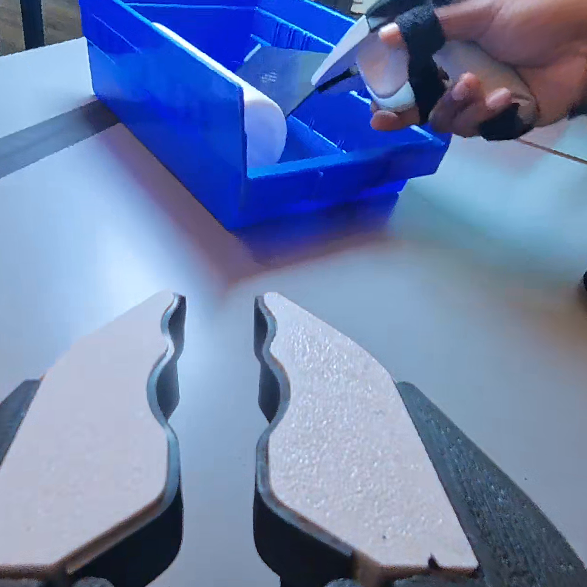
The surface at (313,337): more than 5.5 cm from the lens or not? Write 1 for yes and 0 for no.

1

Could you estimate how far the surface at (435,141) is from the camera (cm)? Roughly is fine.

Its depth is about 43 cm.

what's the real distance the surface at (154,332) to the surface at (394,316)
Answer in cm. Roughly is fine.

They're about 24 cm apart.

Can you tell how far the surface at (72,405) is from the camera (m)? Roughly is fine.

Roughly 0.08 m.

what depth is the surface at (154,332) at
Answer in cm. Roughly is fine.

Maybe 10 cm.

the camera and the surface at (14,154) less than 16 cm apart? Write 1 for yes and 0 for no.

0

